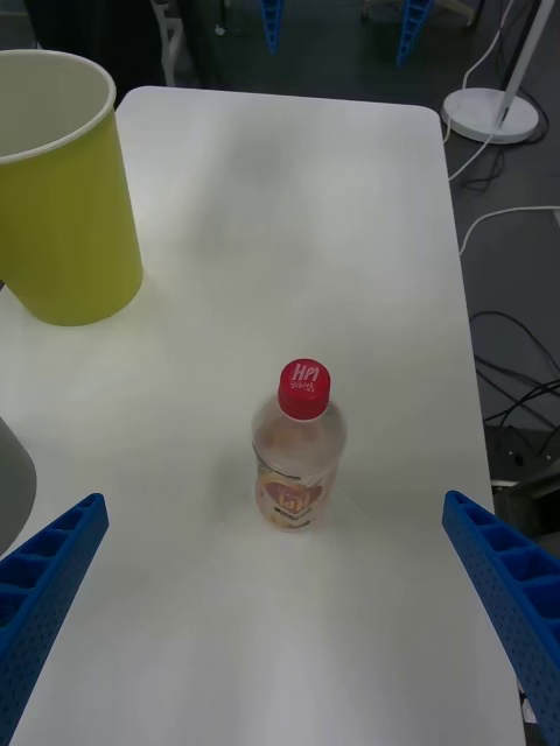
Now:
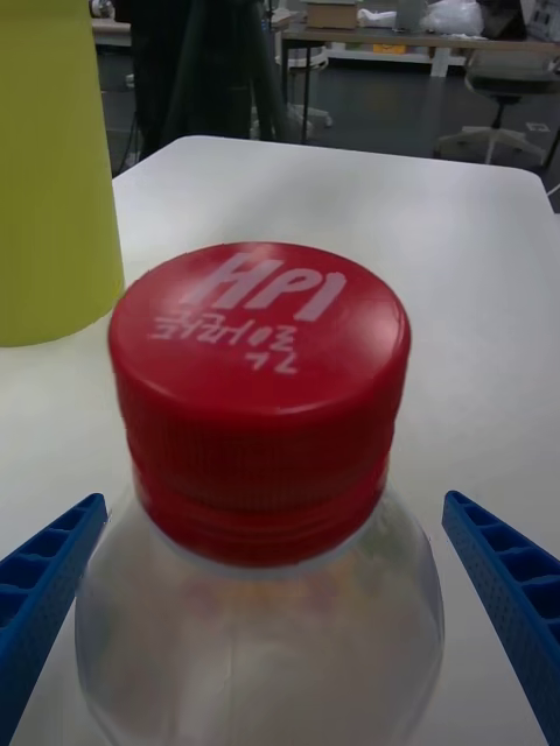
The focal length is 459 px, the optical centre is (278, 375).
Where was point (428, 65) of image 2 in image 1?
out of view
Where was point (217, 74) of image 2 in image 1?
out of view
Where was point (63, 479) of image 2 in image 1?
[152, 407]
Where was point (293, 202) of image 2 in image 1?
[243, 167]
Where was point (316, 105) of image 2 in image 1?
out of view
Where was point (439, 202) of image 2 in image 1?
[357, 156]
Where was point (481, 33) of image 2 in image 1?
out of view
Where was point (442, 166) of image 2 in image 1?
[360, 111]
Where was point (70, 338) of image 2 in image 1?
[116, 315]
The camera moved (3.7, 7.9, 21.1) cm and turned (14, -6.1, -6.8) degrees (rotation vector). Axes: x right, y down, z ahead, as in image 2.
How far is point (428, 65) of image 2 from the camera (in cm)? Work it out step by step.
Match in image 1: out of view, so can't triangulate
Depth ≈ 507.7 cm
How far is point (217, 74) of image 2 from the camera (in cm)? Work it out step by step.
Match in image 1: out of view, so can't triangulate
Depth ≈ 123.2 cm
